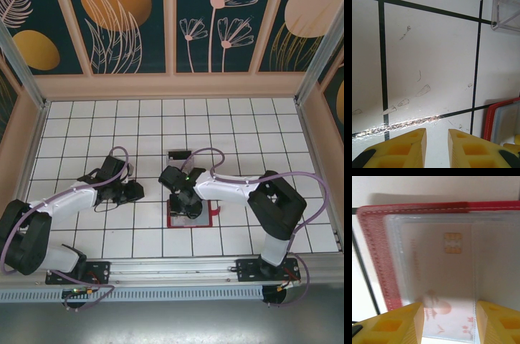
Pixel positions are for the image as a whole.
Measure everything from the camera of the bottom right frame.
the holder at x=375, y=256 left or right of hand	left
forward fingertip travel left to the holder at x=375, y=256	1.5 cm
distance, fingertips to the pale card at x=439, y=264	3.1 cm
